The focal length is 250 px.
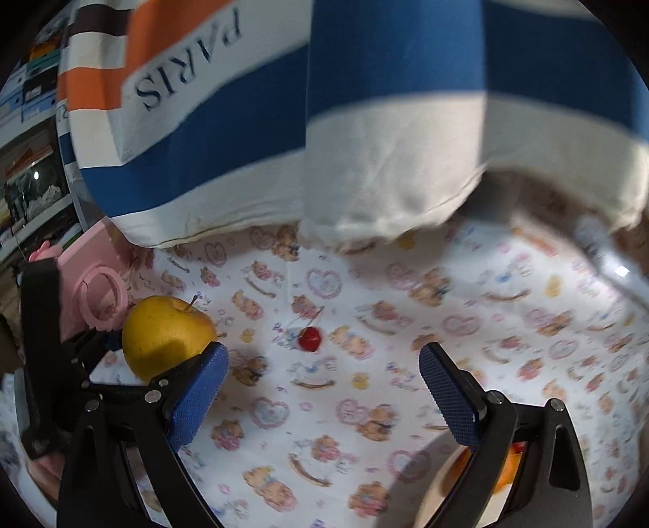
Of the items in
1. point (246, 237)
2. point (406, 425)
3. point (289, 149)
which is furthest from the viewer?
point (246, 237)

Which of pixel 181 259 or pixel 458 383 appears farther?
pixel 181 259

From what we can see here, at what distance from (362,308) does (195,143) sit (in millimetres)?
200

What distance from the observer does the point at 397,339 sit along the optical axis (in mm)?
234

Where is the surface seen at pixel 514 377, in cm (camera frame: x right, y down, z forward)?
(20.4, 11.0, 19.4)

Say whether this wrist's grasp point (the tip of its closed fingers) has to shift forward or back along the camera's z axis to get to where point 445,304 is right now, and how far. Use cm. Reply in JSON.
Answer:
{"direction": "forward", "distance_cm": 5.7}

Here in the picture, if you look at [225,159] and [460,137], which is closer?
[460,137]

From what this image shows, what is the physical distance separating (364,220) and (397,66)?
0.054 m

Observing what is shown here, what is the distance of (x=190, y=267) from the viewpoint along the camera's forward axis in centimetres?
29.2

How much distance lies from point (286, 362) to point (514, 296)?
0.218m

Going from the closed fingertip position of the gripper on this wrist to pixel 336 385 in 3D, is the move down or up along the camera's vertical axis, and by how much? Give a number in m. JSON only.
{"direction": "down", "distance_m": 0.068}

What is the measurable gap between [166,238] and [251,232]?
86mm

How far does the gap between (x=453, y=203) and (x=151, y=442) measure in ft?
0.416

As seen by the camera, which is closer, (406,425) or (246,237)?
(406,425)

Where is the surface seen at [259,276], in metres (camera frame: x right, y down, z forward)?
(-0.070, 0.003, 0.262)

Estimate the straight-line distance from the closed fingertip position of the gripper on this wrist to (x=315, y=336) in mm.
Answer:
114

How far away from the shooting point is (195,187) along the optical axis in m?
0.168

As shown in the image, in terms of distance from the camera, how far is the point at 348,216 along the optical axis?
8.6cm

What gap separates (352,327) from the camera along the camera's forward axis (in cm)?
24.8

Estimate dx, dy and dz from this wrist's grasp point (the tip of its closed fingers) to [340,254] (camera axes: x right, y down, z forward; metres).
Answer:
(0.012, -0.053, 0.076)

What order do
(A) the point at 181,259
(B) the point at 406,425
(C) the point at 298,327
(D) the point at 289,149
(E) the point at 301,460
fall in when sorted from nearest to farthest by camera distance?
(D) the point at 289,149 → (E) the point at 301,460 → (B) the point at 406,425 → (C) the point at 298,327 → (A) the point at 181,259

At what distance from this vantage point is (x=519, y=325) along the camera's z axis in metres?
0.165

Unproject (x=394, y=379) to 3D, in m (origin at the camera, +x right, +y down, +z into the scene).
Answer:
(0.068, 0.102, 0.221)

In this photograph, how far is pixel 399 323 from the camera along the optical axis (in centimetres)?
21.9

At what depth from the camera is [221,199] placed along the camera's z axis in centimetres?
16.5

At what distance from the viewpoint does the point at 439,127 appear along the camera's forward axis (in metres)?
0.064

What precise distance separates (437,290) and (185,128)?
0.240 m
